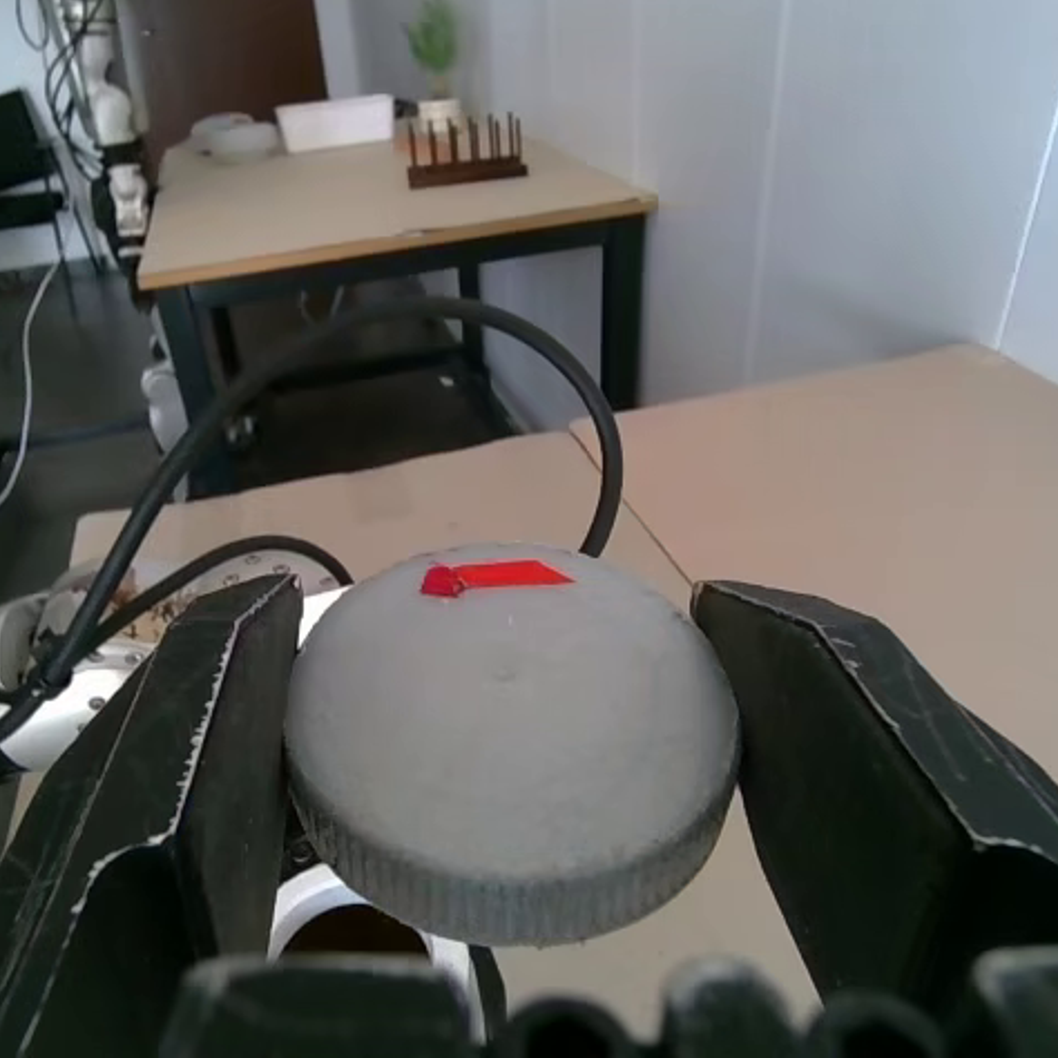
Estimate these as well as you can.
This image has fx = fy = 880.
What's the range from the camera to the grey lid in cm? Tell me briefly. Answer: It's 8.1 centimetres away.
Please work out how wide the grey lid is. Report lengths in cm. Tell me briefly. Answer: I'd estimate 4.3 centimetres.
